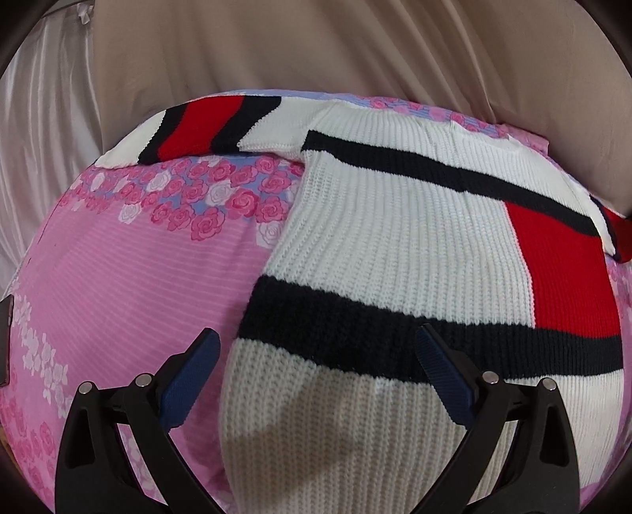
Estimate the camera's range to the surface at (x=259, y=269). (Unit: inches)
6.7
Is the surface at (x=300, y=381) nearer the camera than the surface at (x=471, y=375) is? (yes/no)
No.
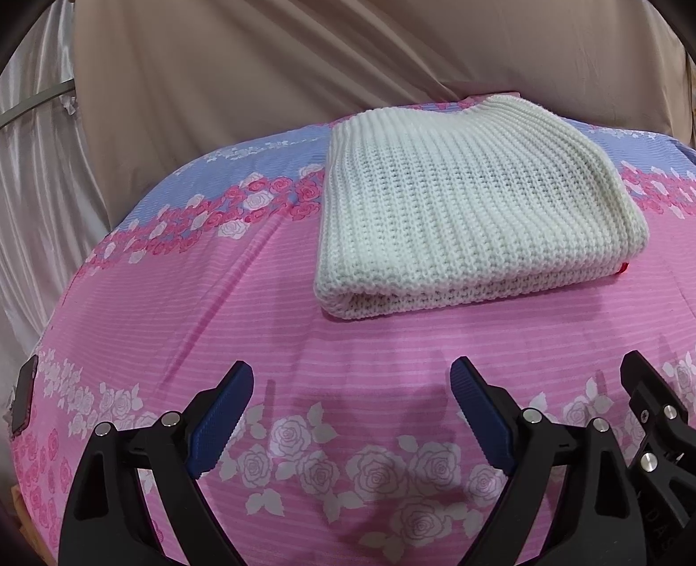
Estimate the camera's range to the surface at (x=423, y=140). (Unit: inches)
6.7
Is the surface at (x=476, y=413) nearer the camera than the surface at (x=535, y=87) is? (yes/no)
Yes.
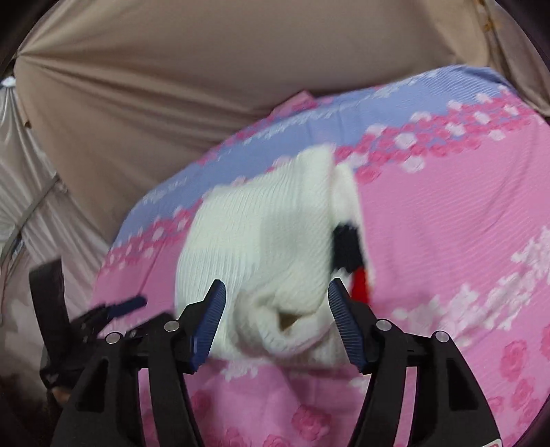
Estimate the camera's range to the surface at (x=419, y=78). (Unit: inches)
11.8
Is the surface at (x=230, y=182) nearer the camera than the surface at (x=425, y=290) is? (yes/no)
No.
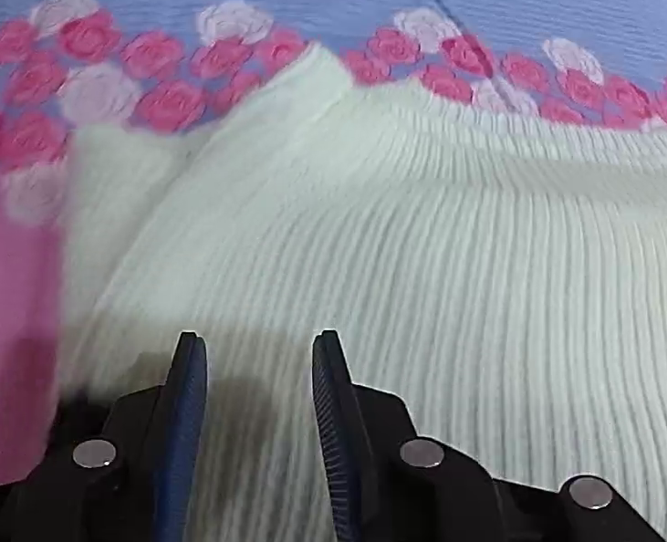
Estimate the camera's range to the surface at (x=238, y=451). (Unit: inches)
4.9
Is the surface at (x=570, y=185) nearer the camera than the surface at (x=272, y=530) is? (yes/no)
No.
